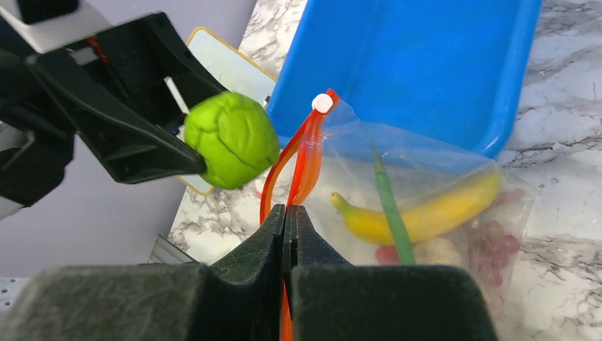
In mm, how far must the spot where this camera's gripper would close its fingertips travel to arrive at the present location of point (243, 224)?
472

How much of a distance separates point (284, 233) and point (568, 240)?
317 mm

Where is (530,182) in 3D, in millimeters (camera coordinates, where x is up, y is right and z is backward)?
(-11, 239, -320)

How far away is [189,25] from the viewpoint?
0.79 meters

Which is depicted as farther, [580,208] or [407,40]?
[407,40]

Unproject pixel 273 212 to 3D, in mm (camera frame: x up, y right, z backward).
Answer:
(-17, -12, -129)

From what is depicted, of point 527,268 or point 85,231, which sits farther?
point 85,231

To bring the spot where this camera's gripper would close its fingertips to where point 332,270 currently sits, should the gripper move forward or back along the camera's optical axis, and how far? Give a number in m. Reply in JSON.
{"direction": "back", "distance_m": 0.116}

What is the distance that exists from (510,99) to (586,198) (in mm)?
141

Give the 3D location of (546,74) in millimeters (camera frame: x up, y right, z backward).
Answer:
(110, 274, -342)

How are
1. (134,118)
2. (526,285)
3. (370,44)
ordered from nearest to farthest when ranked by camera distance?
(134,118), (526,285), (370,44)

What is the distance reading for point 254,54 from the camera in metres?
0.78

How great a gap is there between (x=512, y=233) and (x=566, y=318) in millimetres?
81

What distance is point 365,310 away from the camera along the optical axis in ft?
0.10

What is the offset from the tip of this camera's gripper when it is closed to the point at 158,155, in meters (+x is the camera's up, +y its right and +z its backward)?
(0.030, -0.096, -0.069)

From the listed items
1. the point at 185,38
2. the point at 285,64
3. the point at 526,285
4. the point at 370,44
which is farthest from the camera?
the point at 185,38

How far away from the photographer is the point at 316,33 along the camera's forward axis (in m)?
0.47

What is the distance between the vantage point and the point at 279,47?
2.346 feet

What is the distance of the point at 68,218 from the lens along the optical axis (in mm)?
663

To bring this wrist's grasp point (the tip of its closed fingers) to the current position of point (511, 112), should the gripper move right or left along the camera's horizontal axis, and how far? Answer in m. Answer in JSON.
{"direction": "right", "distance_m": 0.170}

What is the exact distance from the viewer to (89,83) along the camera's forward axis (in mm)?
203

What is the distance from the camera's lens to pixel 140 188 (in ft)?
2.49

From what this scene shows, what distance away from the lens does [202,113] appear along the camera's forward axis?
0.667ft

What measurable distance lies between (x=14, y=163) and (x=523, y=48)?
446mm

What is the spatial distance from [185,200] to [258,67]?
384mm

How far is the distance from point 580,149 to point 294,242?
0.35 metres

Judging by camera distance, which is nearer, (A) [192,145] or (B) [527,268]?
(A) [192,145]
